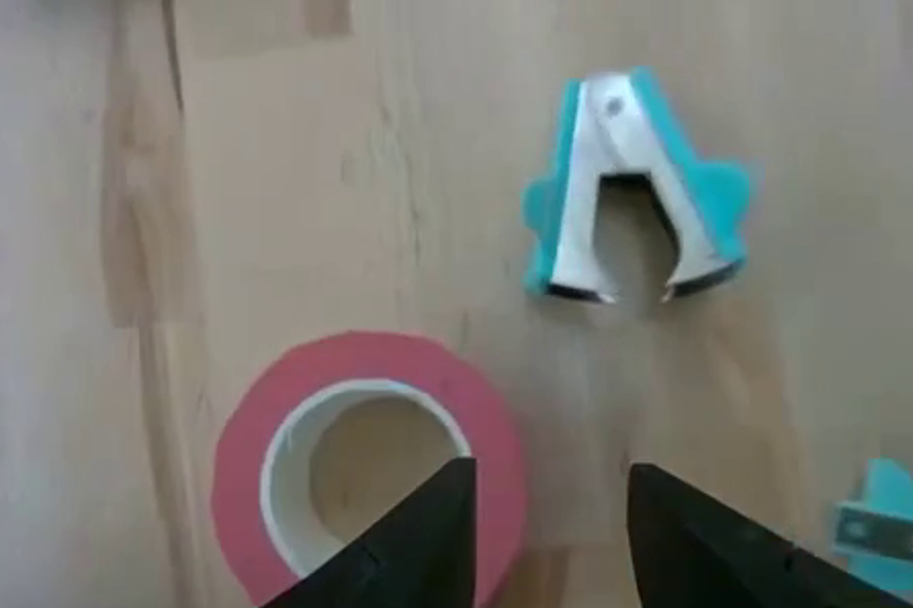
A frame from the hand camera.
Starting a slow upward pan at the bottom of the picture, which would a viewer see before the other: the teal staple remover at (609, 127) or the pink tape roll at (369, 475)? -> the pink tape roll
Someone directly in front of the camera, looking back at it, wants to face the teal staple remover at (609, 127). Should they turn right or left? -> left
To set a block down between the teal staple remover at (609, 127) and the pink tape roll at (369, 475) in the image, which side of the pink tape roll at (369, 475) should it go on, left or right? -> right
